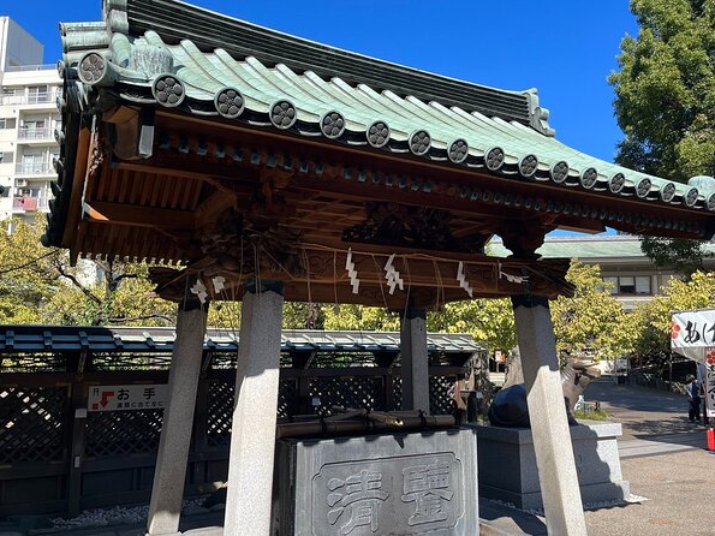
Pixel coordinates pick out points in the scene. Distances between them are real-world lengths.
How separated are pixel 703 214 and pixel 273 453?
5008 millimetres

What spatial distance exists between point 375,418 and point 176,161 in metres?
3.19

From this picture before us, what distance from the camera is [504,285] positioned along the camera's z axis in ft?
21.2

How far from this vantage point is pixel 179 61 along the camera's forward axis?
4758 mm

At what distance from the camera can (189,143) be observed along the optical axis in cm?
380

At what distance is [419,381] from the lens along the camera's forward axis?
27.8 feet

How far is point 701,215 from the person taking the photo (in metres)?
6.06

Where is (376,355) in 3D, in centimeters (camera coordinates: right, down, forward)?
(40, 180, 1163)

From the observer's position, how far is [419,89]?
23.4 ft

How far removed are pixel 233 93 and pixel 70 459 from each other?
706 cm

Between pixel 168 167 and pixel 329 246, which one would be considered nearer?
pixel 168 167

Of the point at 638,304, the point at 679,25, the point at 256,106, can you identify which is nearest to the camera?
the point at 256,106

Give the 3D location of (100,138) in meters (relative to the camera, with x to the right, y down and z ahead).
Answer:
(-1.83, -0.92, 3.98)

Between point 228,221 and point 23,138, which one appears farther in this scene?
point 23,138

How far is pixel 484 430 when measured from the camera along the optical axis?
9461 mm

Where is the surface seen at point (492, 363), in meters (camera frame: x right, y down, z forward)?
(10.66, 7.57, 44.74)

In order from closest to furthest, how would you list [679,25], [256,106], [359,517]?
[256,106] → [359,517] → [679,25]

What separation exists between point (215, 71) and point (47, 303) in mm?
17714

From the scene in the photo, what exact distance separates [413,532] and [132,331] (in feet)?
21.5

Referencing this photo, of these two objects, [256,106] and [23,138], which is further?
[23,138]

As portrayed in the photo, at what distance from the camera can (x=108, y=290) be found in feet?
56.5

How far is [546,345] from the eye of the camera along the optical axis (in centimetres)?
634

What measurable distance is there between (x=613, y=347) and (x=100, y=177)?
793 inches
